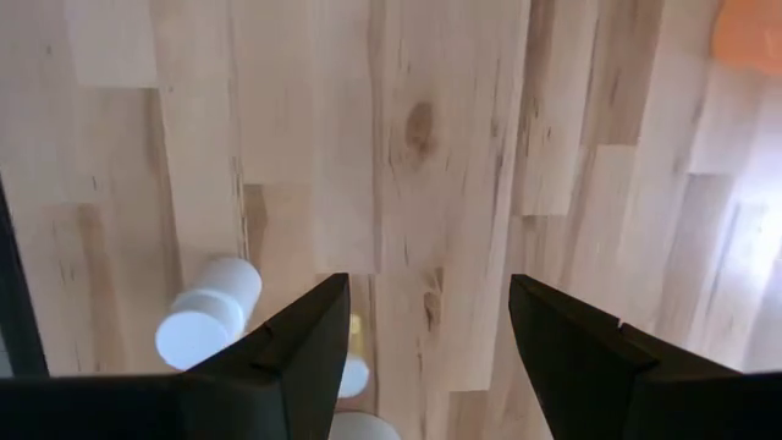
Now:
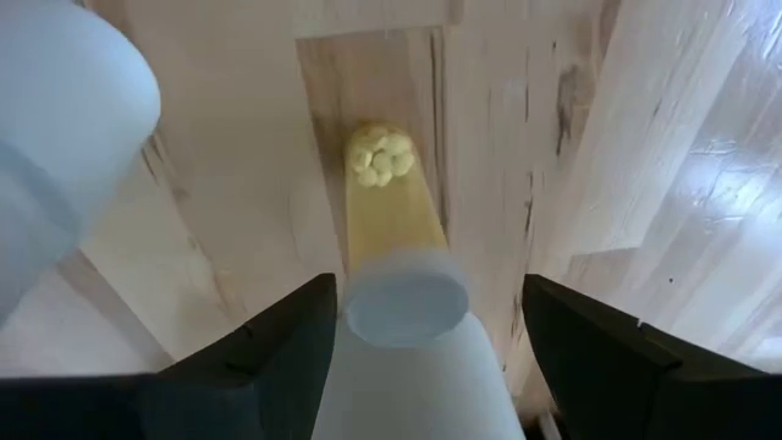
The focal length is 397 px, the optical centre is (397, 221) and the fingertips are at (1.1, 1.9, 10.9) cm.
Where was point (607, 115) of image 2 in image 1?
[449, 314]
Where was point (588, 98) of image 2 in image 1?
[438, 306]
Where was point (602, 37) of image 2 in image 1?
[439, 281]
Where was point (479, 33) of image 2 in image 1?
[388, 277]
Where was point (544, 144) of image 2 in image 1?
[421, 325]
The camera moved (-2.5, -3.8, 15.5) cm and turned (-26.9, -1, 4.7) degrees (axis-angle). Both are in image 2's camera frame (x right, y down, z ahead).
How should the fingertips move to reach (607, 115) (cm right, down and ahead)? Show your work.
Match in image 1: (449, 314)
Lens distortion: small
Corrected for the turn = (449, 314) rotated by (26.9, 1, -4.7) degrees = (456, 119)
Shift in x = 456 - 607 = -151 px
Pixels from centre = 456 - 397 = 59 px
Depth = (focal length · move right - pixels from centre · move ahead) / shift = (397 · (-2.5) - 59 · 15.5) / (-151) = (-992.5 - 914.5) / (-151) = -1907 / (-151) = 12.6 cm
Right of the camera = (x - centre x) · depth / focal length = (607 - 397) · 12.6 / 397 = 6.7 cm
Down from the camera = (y - centre y) · depth / focal length = (115 - 221) · 12.6 / 397 = -3.4 cm
Offset = (right, down, depth) - fingertips = (6.7, -3.4, 12.6) - (1.1, 1.9, 10.9) = (5.6, -5.3, 1.7) cm
Between the fingers? no
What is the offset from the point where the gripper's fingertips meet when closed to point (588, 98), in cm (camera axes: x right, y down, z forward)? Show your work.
Match in image 1: (438, 306)
Lens distortion: small
Corrected for the turn = (438, 306) rotated by (26.9, 1, -4.7) degrees = (445, 112)
Shift in x = 445 - 588 = -143 px
Pixels from centre = 445 - 397 = 48 px
Depth = (focal length · move right - pixels from centre · move ahead) / shift = (397 · (-2.5) - 48 · 15.5) / (-143) = (-992.5 - 744) / (-143) = -1736.5 / (-143) = 12.1 cm
Right of the camera = (x - centre x) · depth / focal length = (588 - 397) · 12.1 / 397 = 5.8 cm
Down from the camera = (y - centre y) · depth / focal length = (98 - 221) · 12.1 / 397 = -3.7 cm
Offset = (right, down, depth) - fingertips = (5.8, -3.7, 12.1) - (1.1, 1.9, 10.9) = (4.7, -5.6, 1.2) cm
Between the fingers? no
